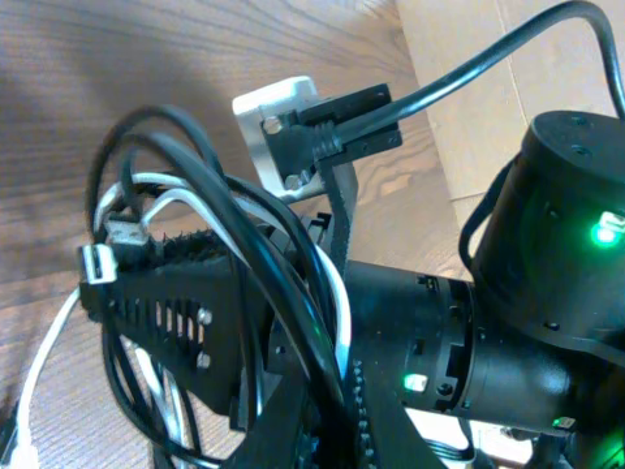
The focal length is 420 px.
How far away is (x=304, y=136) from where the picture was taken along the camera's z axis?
0.436 feet

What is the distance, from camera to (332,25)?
0.601 meters

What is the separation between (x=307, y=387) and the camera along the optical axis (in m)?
0.080

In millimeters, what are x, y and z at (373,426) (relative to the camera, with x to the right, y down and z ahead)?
(9, 29, 64)

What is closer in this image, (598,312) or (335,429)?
(335,429)

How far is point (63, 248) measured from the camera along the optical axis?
279mm

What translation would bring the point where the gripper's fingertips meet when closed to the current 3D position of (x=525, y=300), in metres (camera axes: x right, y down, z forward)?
(0.063, -0.013, 0.034)

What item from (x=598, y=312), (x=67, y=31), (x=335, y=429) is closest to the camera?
(x=335, y=429)

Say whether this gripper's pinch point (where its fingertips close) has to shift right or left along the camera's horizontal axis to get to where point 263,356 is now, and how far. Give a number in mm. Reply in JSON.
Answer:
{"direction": "left", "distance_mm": 20}

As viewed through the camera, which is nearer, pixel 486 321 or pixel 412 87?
pixel 486 321

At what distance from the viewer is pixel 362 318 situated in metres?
0.154

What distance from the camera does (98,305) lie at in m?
0.177

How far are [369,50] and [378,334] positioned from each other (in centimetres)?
62.5

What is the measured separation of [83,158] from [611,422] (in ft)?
1.076

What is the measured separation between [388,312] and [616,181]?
0.271 ft

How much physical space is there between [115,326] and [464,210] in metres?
0.762

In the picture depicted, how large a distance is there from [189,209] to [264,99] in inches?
9.44

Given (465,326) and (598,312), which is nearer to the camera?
(598,312)

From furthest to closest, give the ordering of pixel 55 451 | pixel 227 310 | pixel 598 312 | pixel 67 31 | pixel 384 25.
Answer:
pixel 384 25 → pixel 67 31 → pixel 55 451 → pixel 227 310 → pixel 598 312

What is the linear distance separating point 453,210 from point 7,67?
740mm

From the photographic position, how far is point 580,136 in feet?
0.408

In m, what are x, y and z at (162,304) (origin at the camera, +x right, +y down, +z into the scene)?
(-0.057, 0.026, 0.164)

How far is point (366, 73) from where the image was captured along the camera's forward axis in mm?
653

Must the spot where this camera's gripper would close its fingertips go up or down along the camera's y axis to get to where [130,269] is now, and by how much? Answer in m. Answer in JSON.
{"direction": "up", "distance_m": 0.020}

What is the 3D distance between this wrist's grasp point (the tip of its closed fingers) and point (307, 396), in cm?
1.7

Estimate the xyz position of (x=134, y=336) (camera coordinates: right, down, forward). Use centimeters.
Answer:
(-7.1, 4.1, 17.3)

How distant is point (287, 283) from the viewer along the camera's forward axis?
0.085 m
